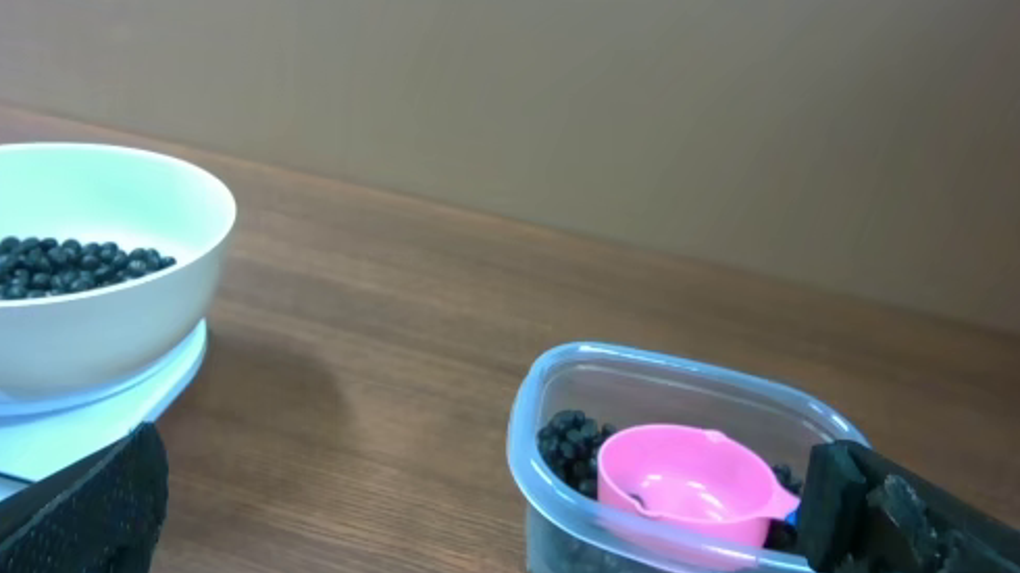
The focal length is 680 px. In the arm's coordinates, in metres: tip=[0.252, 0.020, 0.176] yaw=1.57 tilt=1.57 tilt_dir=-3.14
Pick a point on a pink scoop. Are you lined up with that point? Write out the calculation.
Pink scoop: pixel (683, 476)
Going straight down, the gripper lands: below the image
Error right in the image ~ 0.113 m
Error up in the image ~ 0.165 m
Image right, in the arm's axes = (cos(yaw), sin(yaw)) = (cos(1.57), sin(1.57)) = (0.001, 1.000)
Image up, in the arm's axes = (-sin(yaw), cos(yaw)) = (-1.000, 0.001)
Move = error right * image right + error up * image up = 0.113 * (0.001, 1.000) + 0.165 * (-1.000, 0.001) = (-0.165, 0.113) m
Target = tip + move = (0.252, 0.020) + (-0.165, 0.113) = (0.087, 0.133) m
Length of the move = sqrt((-0.165)**2 + 0.113**2) = 0.200 m
Lined up (within 0.02 m)? 0.200 >= 0.02, so no
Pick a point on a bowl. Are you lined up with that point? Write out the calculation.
Bowl: pixel (36, 349)
Going straight down, the gripper lands: below the image
Error right in the image ~ -0.161 m
Error up in the image ~ 0.141 m
Image right, in the arm's axes = (cos(yaw), sin(yaw)) = (cos(1.57), sin(1.57)) = (0.001, 1.000)
Image up, in the arm's axes = (-sin(yaw), cos(yaw)) = (-1.000, 0.001)
Move = error right * image right + error up * image up = -0.161 * (0.001, 1.000) + 0.141 * (-1.000, 0.001) = (-0.141, -0.161) m
Target = tip + move = (0.252, 0.020) + (-0.141, -0.161) = (0.111, -0.141) m
Length of the move = sqrt((-0.141)**2 + (-0.161)**2) = 0.214 m
Lined up (within 0.02 m)? 0.214 >= 0.02, so no
